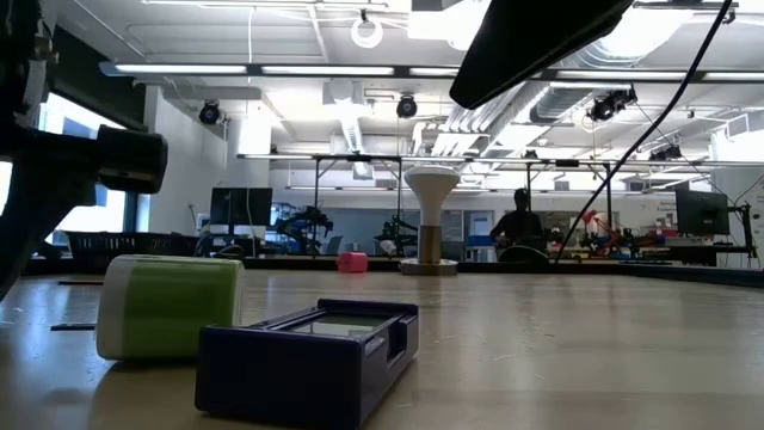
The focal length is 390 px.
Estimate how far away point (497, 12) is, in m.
0.155
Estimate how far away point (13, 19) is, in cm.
15.1
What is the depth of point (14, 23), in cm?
15.1
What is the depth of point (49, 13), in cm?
16.7
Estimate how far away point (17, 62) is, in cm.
16.5
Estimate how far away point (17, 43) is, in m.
0.154
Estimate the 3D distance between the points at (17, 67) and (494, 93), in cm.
22.7
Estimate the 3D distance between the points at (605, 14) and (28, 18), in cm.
22.1
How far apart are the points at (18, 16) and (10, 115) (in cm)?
6.2
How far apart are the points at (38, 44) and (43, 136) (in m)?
0.066
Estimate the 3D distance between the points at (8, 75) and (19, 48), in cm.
4.0
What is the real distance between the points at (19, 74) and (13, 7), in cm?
4.4
